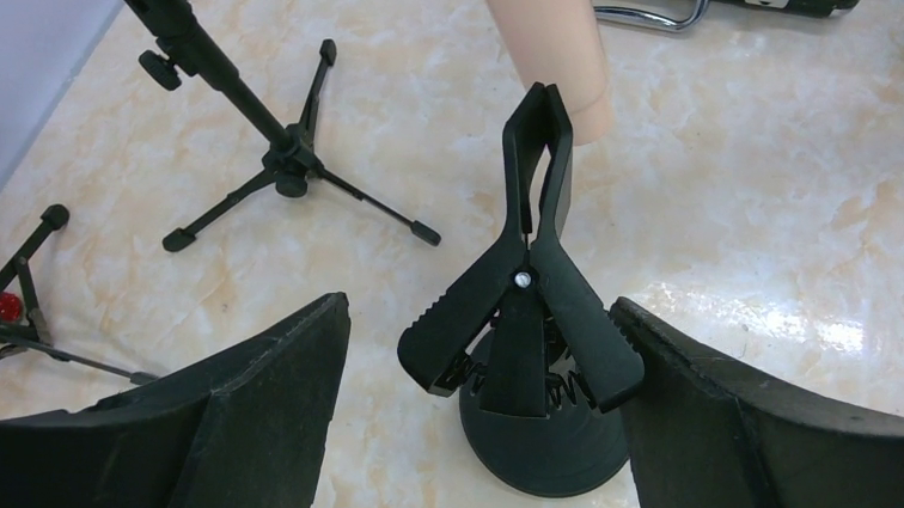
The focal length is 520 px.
Right now, the black clip located at x=521, y=292 is 4.0 cm from the gripper tips.
